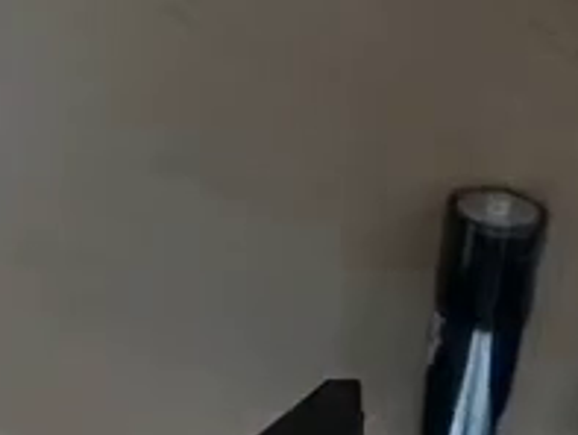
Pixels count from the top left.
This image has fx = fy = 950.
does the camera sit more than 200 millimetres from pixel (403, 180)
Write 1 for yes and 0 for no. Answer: 0
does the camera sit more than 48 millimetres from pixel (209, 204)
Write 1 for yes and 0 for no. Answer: 1
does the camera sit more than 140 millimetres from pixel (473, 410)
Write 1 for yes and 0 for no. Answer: 0
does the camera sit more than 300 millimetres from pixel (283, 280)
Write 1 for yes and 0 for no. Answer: 0
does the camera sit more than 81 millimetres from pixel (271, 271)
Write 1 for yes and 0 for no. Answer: 1
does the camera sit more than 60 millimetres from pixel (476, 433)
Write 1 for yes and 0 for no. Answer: 1
